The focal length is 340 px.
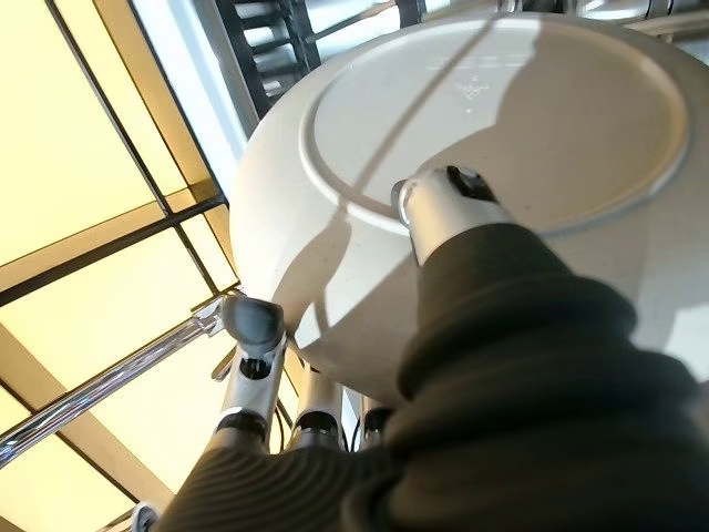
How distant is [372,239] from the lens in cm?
11.3

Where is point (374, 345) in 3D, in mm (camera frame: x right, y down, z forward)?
(7, 22, 105)

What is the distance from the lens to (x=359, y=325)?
0.108m

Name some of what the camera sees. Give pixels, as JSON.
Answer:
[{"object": "plate", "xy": [487, 123]}]

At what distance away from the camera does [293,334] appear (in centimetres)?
11.6

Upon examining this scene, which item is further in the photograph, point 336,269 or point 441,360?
point 336,269

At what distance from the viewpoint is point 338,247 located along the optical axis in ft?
0.382

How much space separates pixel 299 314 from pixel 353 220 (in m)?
0.038

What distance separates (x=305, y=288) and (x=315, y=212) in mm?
29

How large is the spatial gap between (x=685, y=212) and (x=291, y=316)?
12.1 centimetres

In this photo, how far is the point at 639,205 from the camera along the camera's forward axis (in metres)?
0.101

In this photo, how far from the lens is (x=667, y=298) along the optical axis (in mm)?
89

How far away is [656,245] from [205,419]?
22.58 inches

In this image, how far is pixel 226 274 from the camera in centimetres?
46.4

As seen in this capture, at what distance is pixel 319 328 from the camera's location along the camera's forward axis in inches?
4.44

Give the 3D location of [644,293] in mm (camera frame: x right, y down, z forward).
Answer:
(77, 5, 90)
